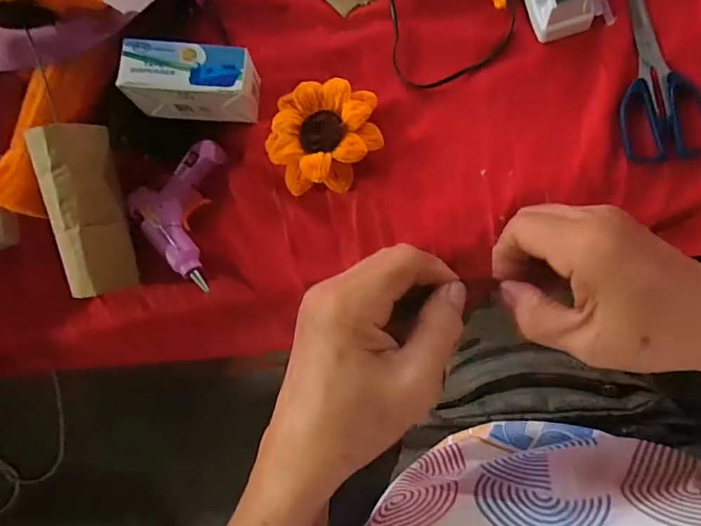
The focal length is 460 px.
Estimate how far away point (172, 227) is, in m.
0.43
